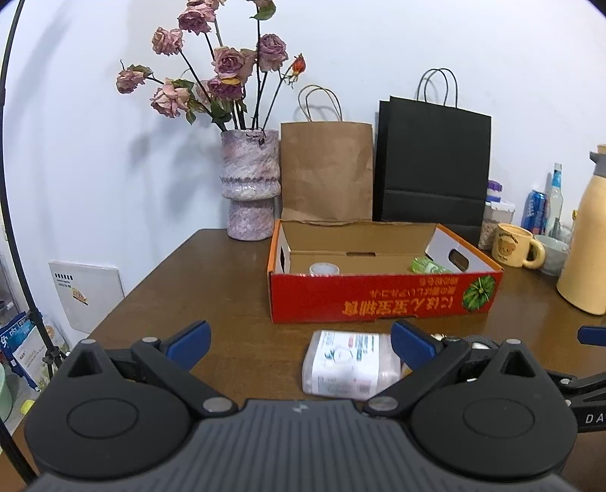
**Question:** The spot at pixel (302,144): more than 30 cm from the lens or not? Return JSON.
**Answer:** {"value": true}

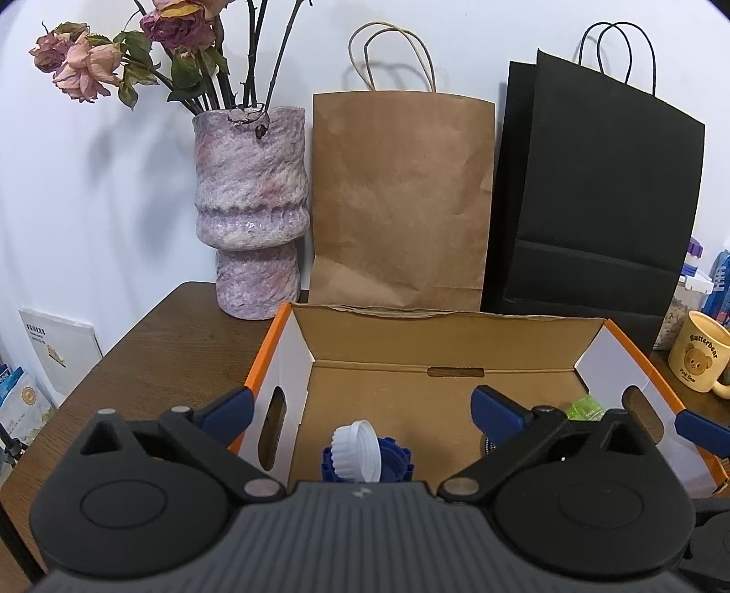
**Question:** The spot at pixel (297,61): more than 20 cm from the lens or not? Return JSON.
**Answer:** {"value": true}

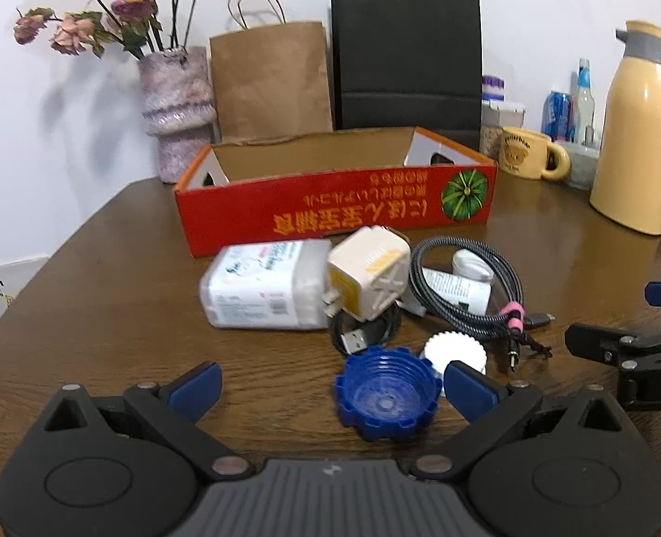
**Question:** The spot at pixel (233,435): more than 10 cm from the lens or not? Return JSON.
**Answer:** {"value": true}

